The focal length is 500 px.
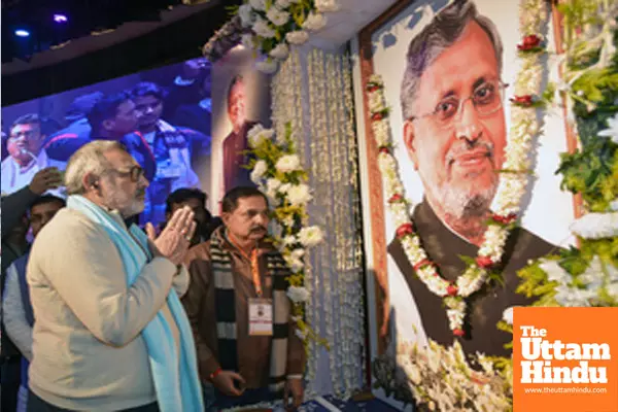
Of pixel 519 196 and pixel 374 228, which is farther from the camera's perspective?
pixel 374 228

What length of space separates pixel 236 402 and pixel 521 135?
2.70 meters

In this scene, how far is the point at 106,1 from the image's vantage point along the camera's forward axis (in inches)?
170

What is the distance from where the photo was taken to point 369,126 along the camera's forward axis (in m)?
4.21

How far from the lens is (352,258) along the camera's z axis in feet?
14.0

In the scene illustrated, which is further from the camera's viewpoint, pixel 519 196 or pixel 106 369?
pixel 519 196

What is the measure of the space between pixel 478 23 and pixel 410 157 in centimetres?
105

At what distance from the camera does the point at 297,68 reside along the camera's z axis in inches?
166

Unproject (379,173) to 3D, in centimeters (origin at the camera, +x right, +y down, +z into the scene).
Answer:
(58, -27, 414)

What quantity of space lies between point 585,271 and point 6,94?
450 cm

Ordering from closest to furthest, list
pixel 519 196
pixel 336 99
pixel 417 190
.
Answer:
pixel 519 196 → pixel 417 190 → pixel 336 99

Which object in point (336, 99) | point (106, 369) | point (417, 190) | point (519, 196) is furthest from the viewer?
point (336, 99)

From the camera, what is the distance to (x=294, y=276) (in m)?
3.92

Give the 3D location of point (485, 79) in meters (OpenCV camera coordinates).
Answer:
(1.07, -0.76, 3.05)

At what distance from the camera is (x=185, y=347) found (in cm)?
247

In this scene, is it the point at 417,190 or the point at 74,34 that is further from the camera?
the point at 74,34

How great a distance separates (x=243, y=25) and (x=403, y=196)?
1.95 meters

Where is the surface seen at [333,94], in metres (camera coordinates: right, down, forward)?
(0.21, -0.97, 4.36)

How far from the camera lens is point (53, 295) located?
6.53 feet

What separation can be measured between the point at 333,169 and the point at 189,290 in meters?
1.55

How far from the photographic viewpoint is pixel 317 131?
13.9 ft

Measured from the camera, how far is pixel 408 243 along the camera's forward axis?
3.62 meters

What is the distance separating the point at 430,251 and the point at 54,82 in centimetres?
344
